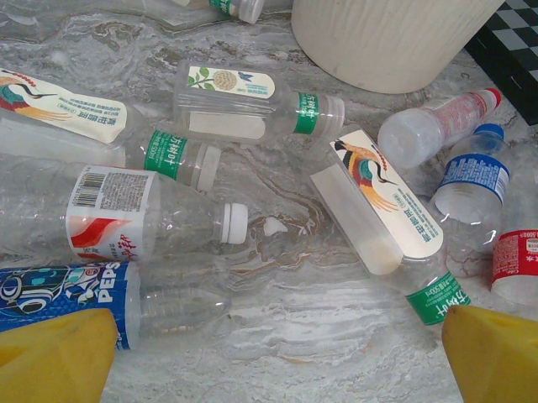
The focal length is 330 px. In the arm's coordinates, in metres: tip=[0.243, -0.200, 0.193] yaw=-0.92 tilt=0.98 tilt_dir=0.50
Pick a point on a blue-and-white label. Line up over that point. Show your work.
Blue-and-white label: at (481, 170)
Spot straight below the gripper: (229, 365)
Error right in the image ~ 0.217 m
Error up in the image ~ 0.161 m
Image right, in the arm's axes = (cos(yaw), sin(yaw)) = (cos(-0.92), sin(-0.92)) = (0.606, -0.796)
Image up, in the arm's axes = (-sin(yaw), cos(yaw)) = (0.796, 0.606)
Move = error right * image right + error up * image up = 0.217 * (0.606, -0.796) + 0.161 * (0.796, 0.606) = (0.260, -0.075) m
Target = tip + move = (0.243, -0.200) + (0.260, -0.075) = (0.503, -0.275) m
Distance to move = sqrt(0.260**2 + (-0.075)**2) = 0.271 m
Lined up before the move (within 0.02 m)? 0.271 >= 0.02, so no
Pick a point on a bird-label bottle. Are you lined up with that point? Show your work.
Bird-label bottle: at (385, 222)
Spot straight below the gripper: (229, 365)
Error right in the image ~ 0.108 m
Error up in the image ~ 0.096 m
Image right, in the arm's axes = (cos(yaw), sin(yaw)) = (cos(-0.92), sin(-0.92)) = (0.606, -0.796)
Image up, in the arm's axes = (-sin(yaw), cos(yaw)) = (0.796, 0.606)
Move = error right * image right + error up * image up = 0.108 * (0.606, -0.796) + 0.096 * (0.796, 0.606) = (0.142, -0.028) m
Target = tip + move = (0.243, -0.200) + (0.142, -0.028) = (0.385, -0.228) m
Distance to move = sqrt(0.142**2 + (-0.028)**2) = 0.145 m
Lined up (within 0.02 m)? 0.145 >= 0.02, so no
